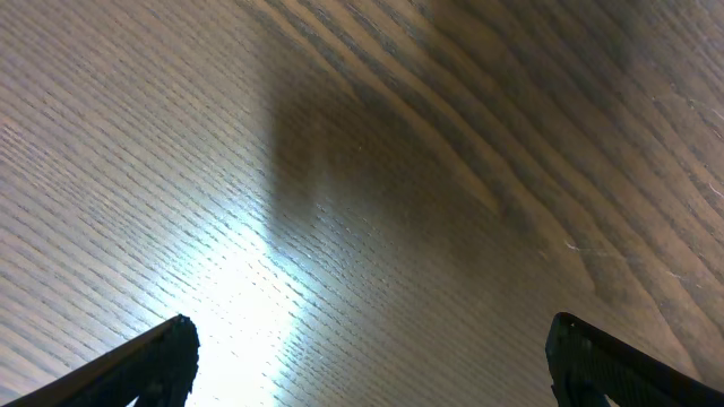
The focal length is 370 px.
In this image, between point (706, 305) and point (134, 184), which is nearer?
point (134, 184)

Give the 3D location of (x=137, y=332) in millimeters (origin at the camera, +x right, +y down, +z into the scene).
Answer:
(-100, 57, 160)

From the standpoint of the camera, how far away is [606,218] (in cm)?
16.6

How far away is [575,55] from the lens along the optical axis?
5.98 inches

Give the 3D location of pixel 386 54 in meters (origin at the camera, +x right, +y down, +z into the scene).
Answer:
(0.009, -0.060, 0.147)

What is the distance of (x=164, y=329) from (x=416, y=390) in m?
0.129

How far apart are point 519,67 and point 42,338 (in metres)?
0.235

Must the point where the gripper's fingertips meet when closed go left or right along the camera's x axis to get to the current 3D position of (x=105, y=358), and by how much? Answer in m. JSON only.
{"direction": "left", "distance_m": 0.050}

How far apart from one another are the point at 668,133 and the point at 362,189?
0.450 feet

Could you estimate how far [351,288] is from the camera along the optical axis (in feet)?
0.536

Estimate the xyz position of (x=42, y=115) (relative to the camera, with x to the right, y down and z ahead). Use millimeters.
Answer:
(-127, -35, 143)

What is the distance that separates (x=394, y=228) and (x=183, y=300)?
3.81 inches

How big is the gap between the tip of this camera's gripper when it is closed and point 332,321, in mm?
74

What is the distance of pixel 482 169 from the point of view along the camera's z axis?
158 millimetres

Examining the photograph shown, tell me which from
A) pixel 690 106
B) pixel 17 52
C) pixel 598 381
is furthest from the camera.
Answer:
pixel 690 106

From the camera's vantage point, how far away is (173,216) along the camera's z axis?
15.3cm

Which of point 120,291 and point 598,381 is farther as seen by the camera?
point 120,291

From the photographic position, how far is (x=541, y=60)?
5.96 inches

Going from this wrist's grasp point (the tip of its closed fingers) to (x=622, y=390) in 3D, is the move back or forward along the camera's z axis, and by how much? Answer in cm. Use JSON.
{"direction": "back", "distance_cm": 3.1}

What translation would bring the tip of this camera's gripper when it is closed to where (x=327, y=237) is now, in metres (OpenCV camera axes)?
(-0.015, -0.019, 0.063)

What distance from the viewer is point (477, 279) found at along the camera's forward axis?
0.167 meters

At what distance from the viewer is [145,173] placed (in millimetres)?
149

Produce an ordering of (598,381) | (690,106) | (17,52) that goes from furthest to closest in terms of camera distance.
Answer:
(690,106), (17,52), (598,381)

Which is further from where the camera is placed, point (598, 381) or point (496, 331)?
point (496, 331)

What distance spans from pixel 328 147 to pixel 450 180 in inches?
2.12

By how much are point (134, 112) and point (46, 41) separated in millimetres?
39

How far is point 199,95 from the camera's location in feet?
0.477
